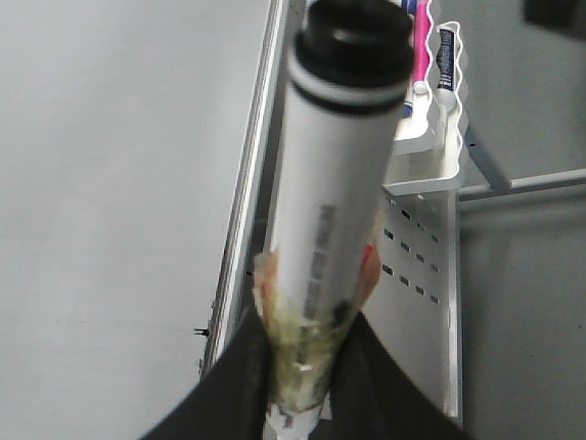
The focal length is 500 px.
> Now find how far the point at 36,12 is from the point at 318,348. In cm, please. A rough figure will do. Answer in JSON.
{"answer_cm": 22}
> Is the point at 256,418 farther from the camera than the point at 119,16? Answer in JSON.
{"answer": false}
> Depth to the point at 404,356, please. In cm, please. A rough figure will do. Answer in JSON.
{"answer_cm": 53}
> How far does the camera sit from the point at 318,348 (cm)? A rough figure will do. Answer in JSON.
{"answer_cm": 10}
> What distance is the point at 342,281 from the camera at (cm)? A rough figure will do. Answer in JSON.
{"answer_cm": 9}
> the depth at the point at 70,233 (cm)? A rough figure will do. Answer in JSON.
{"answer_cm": 24}
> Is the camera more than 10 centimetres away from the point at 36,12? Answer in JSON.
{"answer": true}
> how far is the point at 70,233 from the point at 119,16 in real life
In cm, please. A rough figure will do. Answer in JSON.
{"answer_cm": 12}
